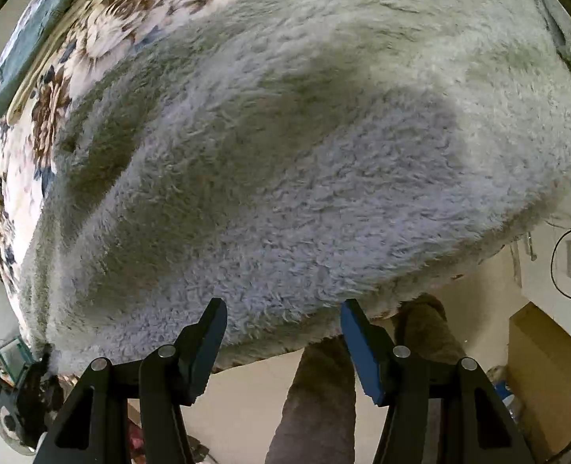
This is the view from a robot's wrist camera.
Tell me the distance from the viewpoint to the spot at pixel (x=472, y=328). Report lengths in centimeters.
55.3 centimeters
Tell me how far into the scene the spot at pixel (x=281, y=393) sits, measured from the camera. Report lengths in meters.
0.680 meters
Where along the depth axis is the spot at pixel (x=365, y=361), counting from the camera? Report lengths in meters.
0.077 meters
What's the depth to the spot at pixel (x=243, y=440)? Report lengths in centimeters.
76.5 centimeters
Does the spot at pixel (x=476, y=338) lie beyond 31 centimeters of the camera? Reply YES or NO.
YES
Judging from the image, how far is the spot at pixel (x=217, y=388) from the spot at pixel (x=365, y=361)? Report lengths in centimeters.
88.9 centimeters
